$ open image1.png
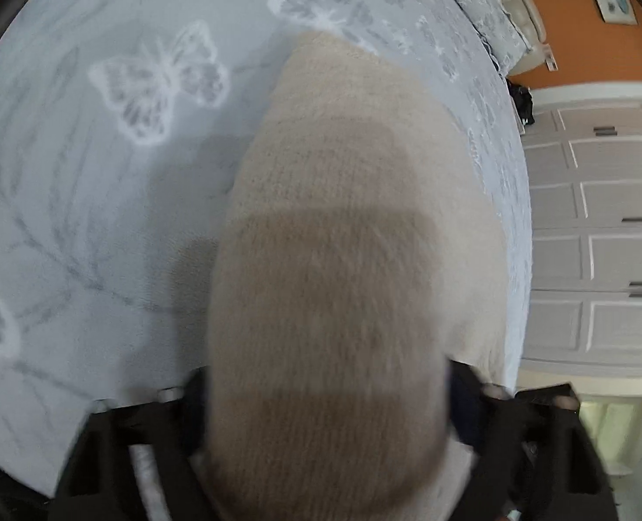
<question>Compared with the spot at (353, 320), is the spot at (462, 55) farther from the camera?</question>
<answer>Yes.</answer>
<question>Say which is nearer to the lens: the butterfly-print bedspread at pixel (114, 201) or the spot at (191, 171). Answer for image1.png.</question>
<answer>The butterfly-print bedspread at pixel (114, 201).</answer>
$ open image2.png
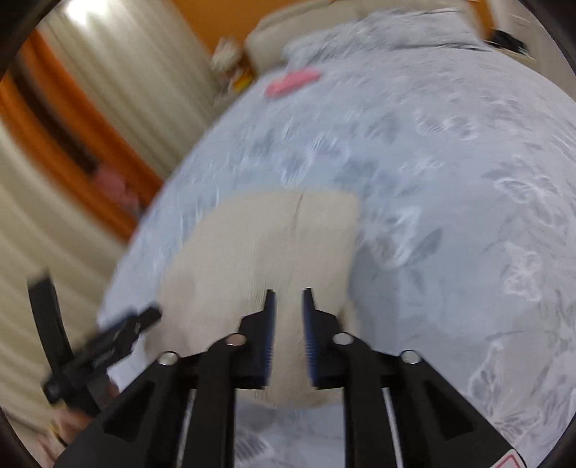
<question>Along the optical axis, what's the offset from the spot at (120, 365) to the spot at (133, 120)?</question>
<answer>697 millimetres.</answer>
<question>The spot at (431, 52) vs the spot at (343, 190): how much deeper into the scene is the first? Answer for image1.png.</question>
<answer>196 millimetres.</answer>
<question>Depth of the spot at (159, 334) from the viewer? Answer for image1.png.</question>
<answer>89 millimetres.</answer>
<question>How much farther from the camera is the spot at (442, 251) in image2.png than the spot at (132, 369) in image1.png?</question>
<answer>111 millimetres.</answer>
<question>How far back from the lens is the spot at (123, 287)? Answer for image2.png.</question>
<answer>458 millimetres.</answer>
